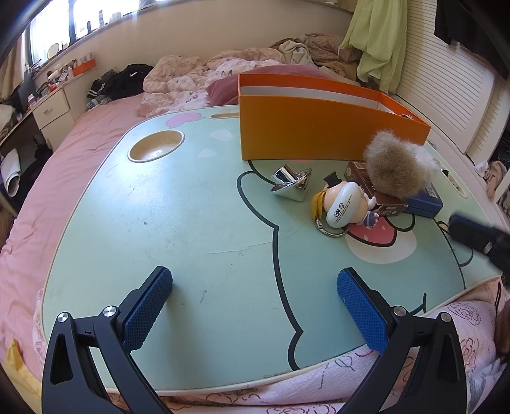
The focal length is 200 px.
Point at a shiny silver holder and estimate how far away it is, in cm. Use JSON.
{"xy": [291, 186], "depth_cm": 14.3}
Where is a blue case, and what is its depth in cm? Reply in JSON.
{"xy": [422, 206], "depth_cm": 13.5}
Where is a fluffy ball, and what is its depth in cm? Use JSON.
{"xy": [401, 168], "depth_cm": 10.9}
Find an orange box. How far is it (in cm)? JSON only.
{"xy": [291, 117], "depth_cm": 15.6}
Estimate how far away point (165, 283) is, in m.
0.099
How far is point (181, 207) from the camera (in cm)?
15.1
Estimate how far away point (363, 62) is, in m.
0.669
